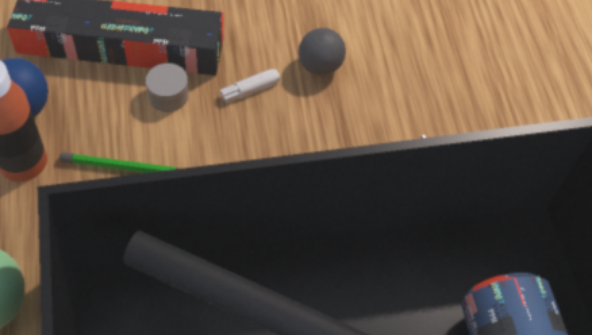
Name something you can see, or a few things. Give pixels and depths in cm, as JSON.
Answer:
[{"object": "cylinder", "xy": [168, 87], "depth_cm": 71.2}]

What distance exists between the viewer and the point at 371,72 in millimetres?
764

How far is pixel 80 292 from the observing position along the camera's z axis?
62.5cm

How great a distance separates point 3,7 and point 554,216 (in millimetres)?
542

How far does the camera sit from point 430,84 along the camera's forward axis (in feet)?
2.50

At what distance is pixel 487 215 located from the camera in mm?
687

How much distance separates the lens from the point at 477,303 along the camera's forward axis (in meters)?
0.59

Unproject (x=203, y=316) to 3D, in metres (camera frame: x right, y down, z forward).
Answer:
(-0.071, 0.115, 0.622)

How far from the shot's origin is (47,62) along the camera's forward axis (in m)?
0.75

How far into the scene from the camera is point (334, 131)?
726mm

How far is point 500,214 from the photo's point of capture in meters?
0.69

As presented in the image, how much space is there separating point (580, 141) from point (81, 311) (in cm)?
39.0

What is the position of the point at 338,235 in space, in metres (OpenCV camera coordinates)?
(0.034, 0.056, 0.668)
